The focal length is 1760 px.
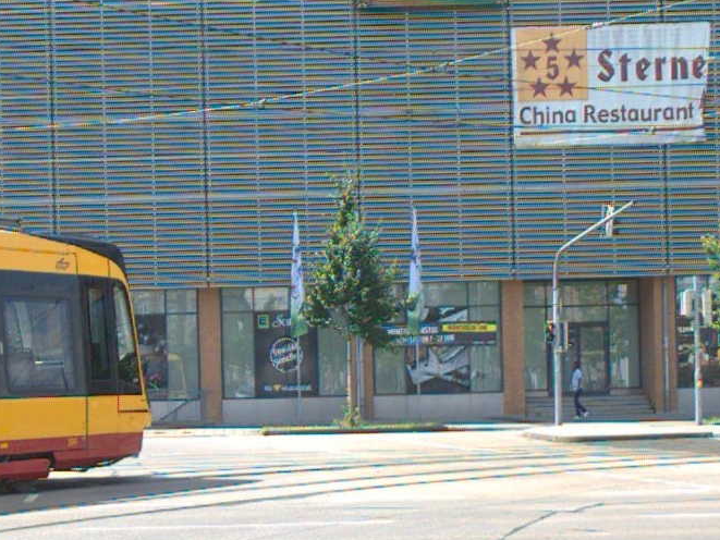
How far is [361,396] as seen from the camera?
6021cm

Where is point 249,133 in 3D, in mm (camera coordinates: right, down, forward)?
(-3906, -4586, 62257)

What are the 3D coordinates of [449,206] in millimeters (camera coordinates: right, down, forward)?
(3114, -2109, 62700)

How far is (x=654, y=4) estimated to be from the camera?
208 ft

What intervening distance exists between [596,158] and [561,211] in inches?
89.5

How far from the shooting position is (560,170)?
63.0 metres

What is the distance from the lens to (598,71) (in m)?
63.0

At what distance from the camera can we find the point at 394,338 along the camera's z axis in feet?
179

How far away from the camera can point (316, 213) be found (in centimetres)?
6206

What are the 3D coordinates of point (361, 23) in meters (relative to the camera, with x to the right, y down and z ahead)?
(-0.01, -8.24, 62.63)

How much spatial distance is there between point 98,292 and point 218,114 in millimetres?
38541

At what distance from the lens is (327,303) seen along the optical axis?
174 ft

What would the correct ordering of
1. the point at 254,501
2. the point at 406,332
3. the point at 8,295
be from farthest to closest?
the point at 406,332, the point at 8,295, the point at 254,501

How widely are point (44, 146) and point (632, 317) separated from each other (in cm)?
2218

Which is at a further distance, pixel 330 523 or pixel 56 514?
pixel 56 514

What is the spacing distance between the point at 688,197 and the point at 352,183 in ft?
48.6

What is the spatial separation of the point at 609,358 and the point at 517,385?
438cm

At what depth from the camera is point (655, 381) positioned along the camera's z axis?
207ft

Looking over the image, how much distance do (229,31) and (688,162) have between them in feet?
54.9

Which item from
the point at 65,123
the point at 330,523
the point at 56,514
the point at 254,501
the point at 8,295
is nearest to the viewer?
the point at 330,523

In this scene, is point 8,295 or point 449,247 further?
point 449,247

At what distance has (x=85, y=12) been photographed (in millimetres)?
62024

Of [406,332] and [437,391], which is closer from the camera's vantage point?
[406,332]
